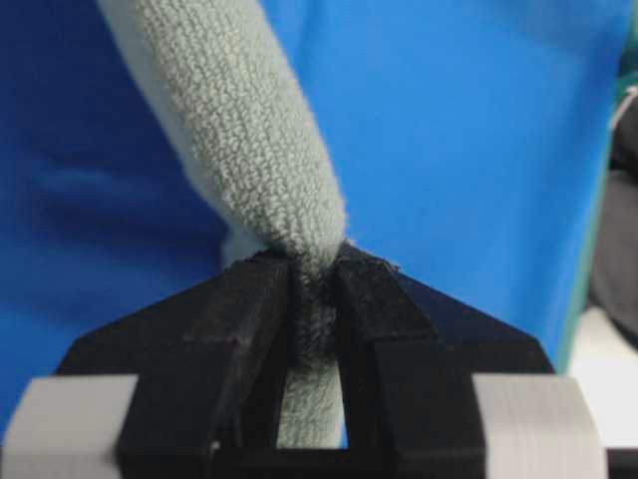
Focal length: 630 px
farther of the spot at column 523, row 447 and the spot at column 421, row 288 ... the spot at column 421, row 288
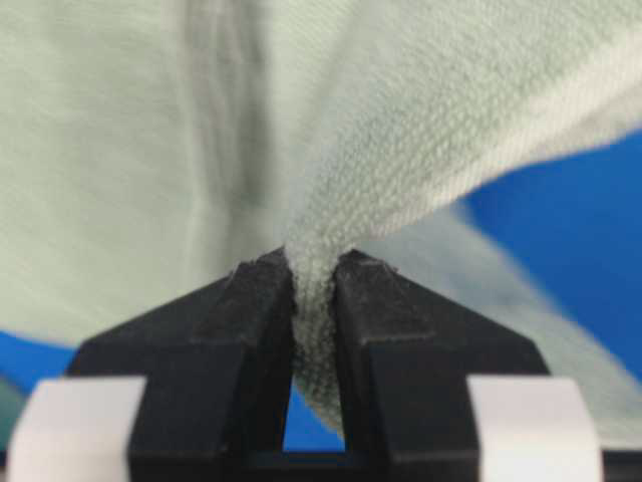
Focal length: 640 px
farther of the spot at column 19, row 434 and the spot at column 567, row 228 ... the spot at column 567, row 228
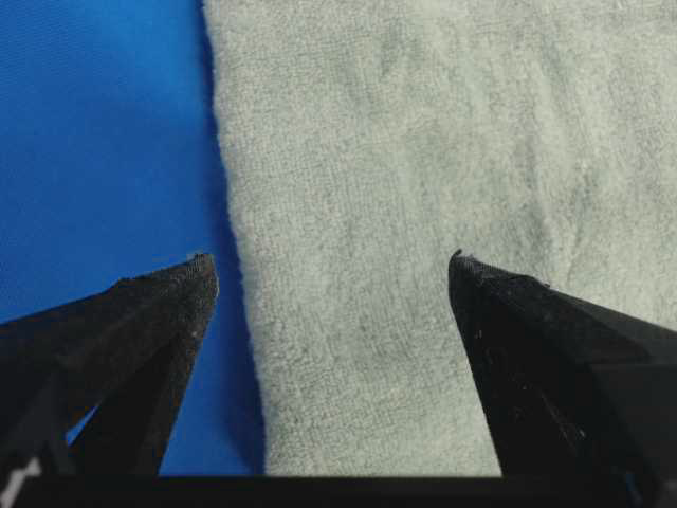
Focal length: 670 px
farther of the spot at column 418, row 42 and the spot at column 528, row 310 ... the spot at column 418, row 42
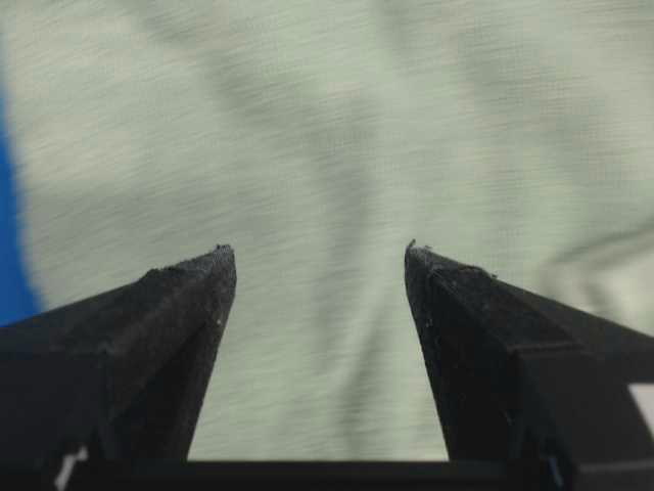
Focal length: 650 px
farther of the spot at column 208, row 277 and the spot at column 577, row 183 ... the spot at column 577, row 183
